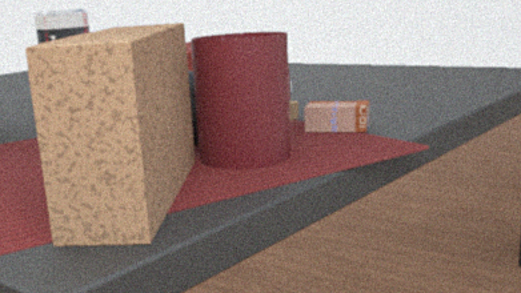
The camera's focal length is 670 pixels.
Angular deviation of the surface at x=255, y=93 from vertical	0°
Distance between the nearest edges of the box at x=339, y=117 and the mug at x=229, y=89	1.6 inches
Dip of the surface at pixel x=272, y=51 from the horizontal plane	90°
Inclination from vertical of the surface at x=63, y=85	0°
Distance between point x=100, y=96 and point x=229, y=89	6.5 inches
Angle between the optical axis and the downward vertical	77°
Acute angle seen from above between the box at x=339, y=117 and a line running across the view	14°
